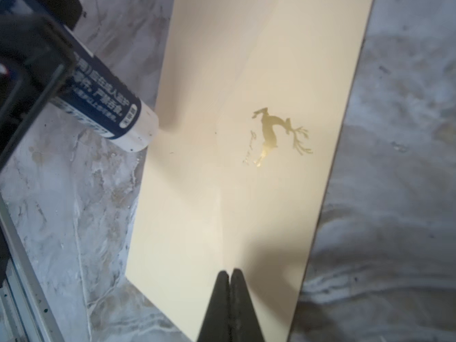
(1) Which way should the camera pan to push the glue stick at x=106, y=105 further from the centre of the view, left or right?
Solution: Right.
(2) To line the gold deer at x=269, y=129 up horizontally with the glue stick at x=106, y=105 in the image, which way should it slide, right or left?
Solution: Left.
